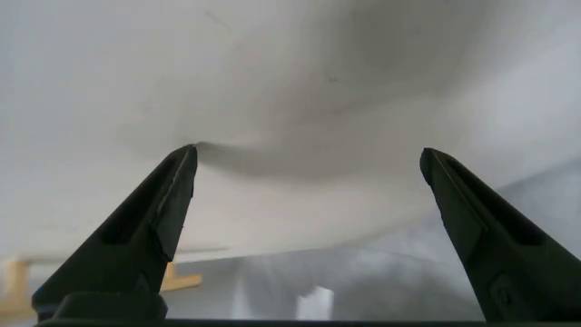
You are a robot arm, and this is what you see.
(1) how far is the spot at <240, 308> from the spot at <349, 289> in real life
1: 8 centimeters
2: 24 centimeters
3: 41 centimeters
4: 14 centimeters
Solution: 3
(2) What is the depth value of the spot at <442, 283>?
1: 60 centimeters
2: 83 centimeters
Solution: 1
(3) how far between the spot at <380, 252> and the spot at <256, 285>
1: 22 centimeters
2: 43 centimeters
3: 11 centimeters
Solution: 2
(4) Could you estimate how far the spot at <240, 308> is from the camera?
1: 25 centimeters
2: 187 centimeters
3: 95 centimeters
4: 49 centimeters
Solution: 3
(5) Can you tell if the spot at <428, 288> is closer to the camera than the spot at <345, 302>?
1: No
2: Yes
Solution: 2
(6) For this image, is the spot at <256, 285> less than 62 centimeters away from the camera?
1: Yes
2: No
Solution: 2
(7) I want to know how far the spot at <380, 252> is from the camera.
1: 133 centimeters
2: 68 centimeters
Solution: 2
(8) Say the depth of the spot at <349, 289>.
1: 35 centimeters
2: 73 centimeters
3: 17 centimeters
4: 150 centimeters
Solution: 2
